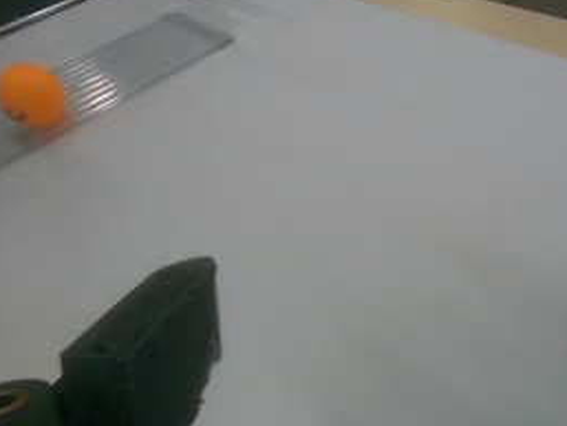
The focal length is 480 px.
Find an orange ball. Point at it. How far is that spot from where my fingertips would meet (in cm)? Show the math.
Where the fingertips would meet: at (392, 279), depth ≈ 11.2 cm
Orange ball: at (29, 87), depth ≈ 31.0 cm
Ahead = object depth - fingertip depth = 31.0 - 11.2 = 19.8 cm
Right of the fingertips ≈ -22.0 cm
Down from the fingertips ≈ -11.4 cm
Distance = √(ahead² + right² + down²) = √(19.8² + (-22.0)² + (-11.4)²) = 31.7 cm
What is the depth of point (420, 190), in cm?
27.0
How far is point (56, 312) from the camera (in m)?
0.24
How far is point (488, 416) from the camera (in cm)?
18.7
